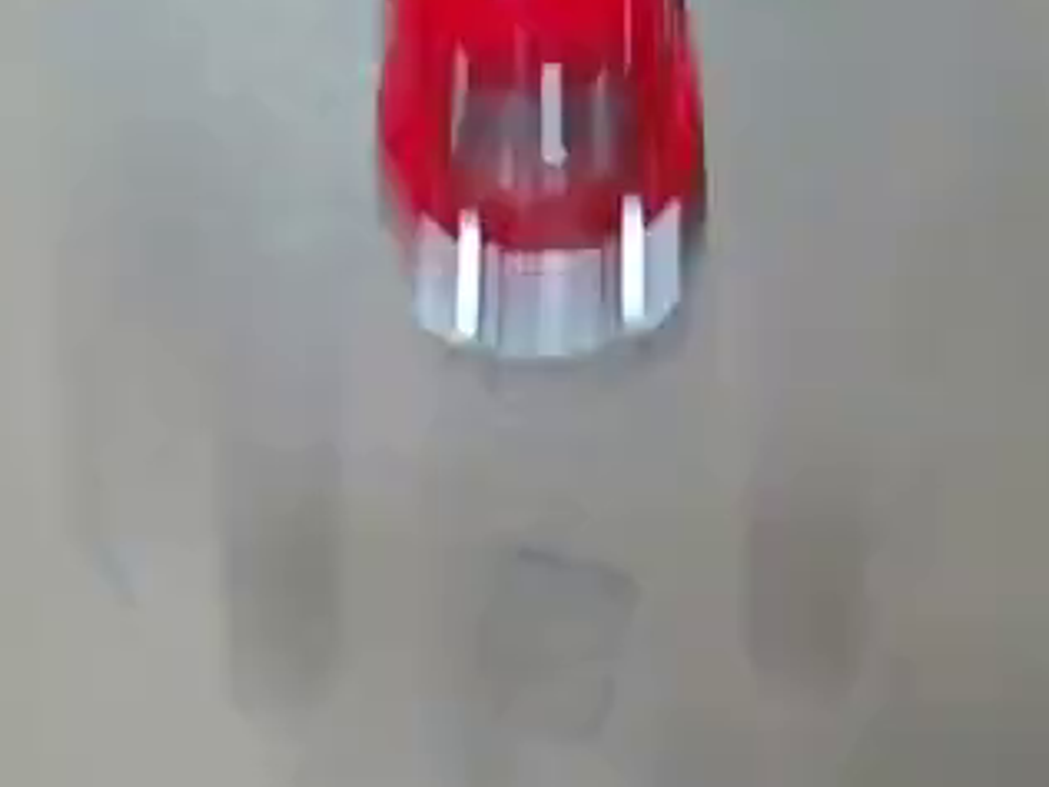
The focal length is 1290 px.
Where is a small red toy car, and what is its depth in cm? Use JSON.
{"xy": [539, 81], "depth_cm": 17.3}
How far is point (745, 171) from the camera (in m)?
0.199
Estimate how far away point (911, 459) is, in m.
0.203
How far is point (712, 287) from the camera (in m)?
0.200
